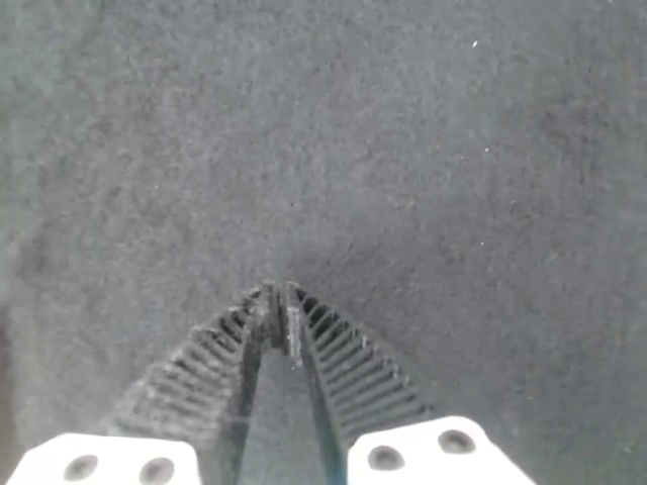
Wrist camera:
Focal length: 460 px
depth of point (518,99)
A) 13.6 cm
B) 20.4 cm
A
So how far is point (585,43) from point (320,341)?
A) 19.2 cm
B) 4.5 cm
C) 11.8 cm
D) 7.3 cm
C
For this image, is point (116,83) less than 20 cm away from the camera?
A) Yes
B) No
A
